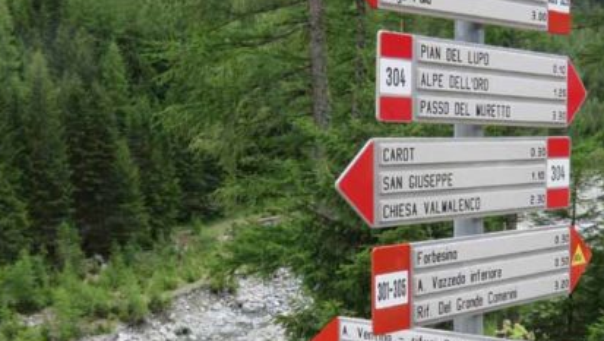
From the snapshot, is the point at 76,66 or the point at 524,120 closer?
the point at 524,120

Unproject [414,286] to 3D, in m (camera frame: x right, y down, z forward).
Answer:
(0.32, 0.33, 2.23)

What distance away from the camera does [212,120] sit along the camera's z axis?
1156cm

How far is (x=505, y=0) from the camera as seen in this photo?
249 centimetres

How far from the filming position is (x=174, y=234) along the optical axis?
4036cm

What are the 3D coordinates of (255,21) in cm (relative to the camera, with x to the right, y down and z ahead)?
(-66, -215, 1163)

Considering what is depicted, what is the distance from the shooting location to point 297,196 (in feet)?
21.8

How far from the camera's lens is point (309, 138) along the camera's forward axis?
1024cm

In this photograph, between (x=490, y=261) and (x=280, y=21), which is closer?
(x=490, y=261)

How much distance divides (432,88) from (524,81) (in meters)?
0.44

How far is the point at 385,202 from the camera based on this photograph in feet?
7.20

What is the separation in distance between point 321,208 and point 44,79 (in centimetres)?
3867

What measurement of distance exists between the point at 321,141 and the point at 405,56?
4.36m

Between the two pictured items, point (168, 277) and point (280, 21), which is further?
point (168, 277)

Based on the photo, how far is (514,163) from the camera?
8.23ft

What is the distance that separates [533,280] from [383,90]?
0.87 m

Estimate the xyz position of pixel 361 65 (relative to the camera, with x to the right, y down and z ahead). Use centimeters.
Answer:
(86, -150, 1138)

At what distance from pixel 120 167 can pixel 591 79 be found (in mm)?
27519

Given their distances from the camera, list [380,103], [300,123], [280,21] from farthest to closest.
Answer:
1. [280,21]
2. [300,123]
3. [380,103]

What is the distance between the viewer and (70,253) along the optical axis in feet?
108

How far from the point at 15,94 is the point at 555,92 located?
41.3 metres

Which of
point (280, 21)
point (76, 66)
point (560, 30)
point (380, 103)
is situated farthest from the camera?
point (76, 66)

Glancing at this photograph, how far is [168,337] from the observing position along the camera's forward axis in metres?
25.1
